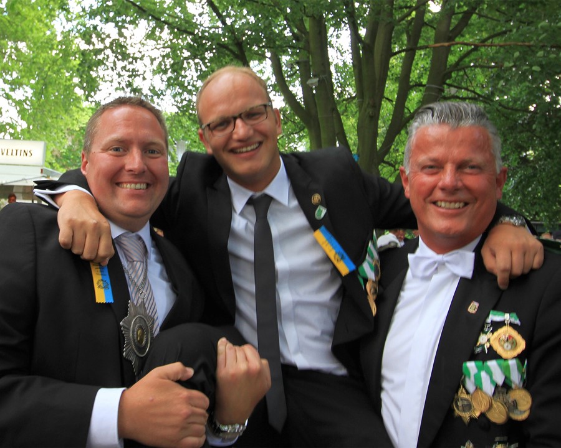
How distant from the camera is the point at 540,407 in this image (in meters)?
2.00

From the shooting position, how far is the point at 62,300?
2.08 metres

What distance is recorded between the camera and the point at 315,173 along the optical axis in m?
3.13

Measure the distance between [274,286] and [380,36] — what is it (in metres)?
7.15

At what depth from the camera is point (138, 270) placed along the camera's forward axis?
8.07ft

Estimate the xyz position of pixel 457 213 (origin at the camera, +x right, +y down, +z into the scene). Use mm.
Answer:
(756, -47, 2330)

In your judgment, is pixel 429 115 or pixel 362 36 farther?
pixel 362 36

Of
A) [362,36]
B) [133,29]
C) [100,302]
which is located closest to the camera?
[100,302]

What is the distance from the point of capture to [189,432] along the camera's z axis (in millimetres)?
1895

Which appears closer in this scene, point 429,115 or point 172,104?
point 429,115

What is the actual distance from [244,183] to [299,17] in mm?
4637

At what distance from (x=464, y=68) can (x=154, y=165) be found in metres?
7.90

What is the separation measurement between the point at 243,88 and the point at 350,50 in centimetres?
761

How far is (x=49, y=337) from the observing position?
80.0 inches

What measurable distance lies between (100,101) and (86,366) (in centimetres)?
733

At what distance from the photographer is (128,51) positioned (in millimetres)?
8180

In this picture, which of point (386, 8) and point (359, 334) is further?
point (386, 8)

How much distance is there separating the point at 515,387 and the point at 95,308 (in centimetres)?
166

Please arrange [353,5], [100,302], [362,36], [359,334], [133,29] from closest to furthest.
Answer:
[100,302] → [359,334] → [353,5] → [133,29] → [362,36]

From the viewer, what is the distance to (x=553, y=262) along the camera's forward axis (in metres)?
2.17

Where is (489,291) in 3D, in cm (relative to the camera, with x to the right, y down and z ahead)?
(86, 28, 225)

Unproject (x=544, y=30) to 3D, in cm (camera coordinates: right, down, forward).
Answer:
(306, -224, 631)

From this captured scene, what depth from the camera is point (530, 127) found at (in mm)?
8859
